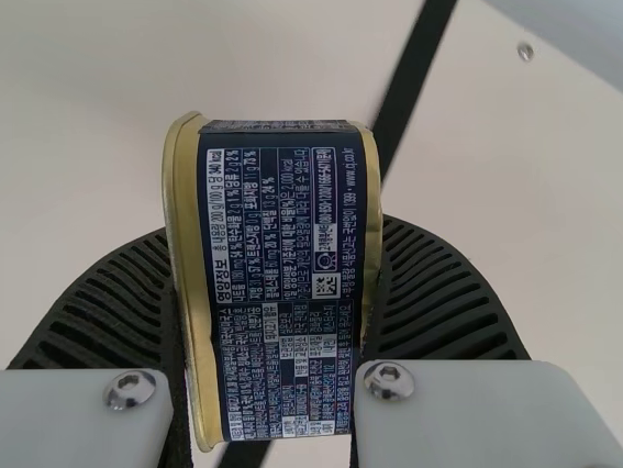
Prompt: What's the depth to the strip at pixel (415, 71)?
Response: about 30.5 cm

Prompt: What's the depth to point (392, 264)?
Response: about 10.1 cm

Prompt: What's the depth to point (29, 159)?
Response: about 23.8 cm

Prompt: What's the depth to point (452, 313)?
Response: about 8.5 cm

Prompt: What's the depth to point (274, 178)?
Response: about 9.0 cm

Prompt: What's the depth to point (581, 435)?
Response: about 5.6 cm

